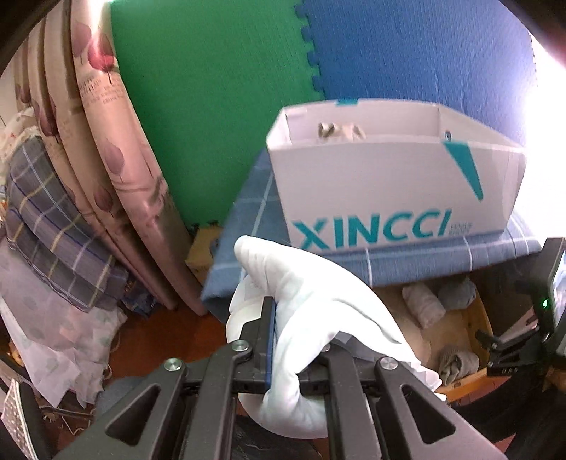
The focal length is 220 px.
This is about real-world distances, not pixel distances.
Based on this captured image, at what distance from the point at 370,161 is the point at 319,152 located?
0.04 metres

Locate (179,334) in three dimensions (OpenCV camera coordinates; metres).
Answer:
(-0.386, 0.351, 0.729)

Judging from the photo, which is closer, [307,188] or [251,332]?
[251,332]

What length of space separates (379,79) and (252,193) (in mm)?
482

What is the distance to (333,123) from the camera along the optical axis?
12.44 inches

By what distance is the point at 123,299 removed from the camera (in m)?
0.70

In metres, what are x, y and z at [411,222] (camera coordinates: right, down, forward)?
(0.126, -0.021, 0.180)

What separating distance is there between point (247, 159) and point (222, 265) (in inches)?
18.33

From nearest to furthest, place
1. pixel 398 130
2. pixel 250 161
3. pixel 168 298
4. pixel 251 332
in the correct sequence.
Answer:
1. pixel 251 332
2. pixel 398 130
3. pixel 250 161
4. pixel 168 298

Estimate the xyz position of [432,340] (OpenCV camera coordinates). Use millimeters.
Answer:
(284, 178, 300)

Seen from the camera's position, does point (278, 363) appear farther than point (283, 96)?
No

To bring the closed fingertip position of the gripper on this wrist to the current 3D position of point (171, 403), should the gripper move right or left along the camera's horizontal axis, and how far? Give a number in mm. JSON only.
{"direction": "left", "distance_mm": 31}

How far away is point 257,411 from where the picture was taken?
0.227ft

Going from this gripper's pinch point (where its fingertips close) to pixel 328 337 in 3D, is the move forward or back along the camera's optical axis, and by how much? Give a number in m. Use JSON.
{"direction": "back", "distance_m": 0.054}

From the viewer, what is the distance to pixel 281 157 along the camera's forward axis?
0.501ft

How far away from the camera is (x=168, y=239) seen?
572 mm

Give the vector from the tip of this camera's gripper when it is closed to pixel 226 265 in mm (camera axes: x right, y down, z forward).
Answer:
(-59, -11, 107)

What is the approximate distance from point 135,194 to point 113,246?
1.055ft

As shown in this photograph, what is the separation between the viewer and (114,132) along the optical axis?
33.4 cm

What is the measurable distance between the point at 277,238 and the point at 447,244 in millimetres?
198

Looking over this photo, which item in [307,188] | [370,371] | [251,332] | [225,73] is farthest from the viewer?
[225,73]

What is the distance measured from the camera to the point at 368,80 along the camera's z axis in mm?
421

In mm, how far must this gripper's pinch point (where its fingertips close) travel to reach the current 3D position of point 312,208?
88

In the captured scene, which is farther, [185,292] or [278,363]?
[185,292]

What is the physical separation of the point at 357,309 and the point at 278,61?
0.60m

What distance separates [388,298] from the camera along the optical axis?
1.262 ft

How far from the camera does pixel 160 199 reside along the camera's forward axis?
1.778 feet
